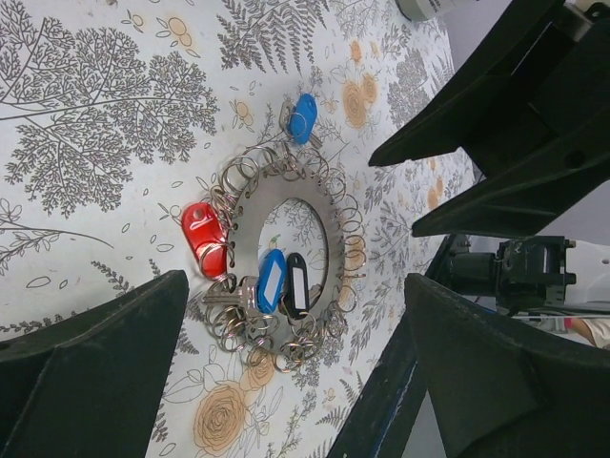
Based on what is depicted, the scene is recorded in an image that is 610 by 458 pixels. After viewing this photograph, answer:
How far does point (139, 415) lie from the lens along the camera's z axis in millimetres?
106

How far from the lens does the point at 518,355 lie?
0.072 meters

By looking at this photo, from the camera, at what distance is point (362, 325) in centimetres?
35.5

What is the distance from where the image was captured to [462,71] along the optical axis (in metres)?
0.205

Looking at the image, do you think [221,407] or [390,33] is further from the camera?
[390,33]

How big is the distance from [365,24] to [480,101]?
228 millimetres

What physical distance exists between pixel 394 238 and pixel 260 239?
0.210m

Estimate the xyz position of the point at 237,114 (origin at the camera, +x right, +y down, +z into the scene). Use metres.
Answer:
(-0.039, -0.076, 0.243)

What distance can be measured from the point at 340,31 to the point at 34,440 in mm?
371

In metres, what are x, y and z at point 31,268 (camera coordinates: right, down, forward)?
(-0.109, 0.015, 0.151)

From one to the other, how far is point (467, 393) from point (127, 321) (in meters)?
0.089

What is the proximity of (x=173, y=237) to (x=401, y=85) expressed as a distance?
0.364m

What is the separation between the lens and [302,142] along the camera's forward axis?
28.7cm

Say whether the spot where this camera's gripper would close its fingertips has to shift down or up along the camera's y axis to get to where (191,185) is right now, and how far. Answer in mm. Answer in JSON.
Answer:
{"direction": "up", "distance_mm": 45}

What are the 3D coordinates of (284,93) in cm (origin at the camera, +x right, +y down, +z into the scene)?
(-1.0, -10.4, 28.1)

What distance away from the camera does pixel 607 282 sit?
415 millimetres

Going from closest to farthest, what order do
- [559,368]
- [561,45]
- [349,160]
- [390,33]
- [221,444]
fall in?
1. [559,368]
2. [561,45]
3. [221,444]
4. [349,160]
5. [390,33]

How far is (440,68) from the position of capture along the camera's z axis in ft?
1.879

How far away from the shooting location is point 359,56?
0.374m

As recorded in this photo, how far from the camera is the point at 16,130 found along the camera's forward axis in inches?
5.88

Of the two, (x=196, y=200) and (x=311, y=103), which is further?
(x=311, y=103)

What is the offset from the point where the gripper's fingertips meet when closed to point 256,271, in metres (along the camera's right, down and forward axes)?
(-0.025, 0.007, 0.091)

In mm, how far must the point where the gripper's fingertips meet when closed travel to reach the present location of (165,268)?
84

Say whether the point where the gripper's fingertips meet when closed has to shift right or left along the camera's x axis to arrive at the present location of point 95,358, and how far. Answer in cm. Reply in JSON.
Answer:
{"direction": "left", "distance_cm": 4.4}

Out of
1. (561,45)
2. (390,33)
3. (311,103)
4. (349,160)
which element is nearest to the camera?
(561,45)

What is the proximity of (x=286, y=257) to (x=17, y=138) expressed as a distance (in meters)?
0.173

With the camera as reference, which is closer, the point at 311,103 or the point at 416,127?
the point at 416,127
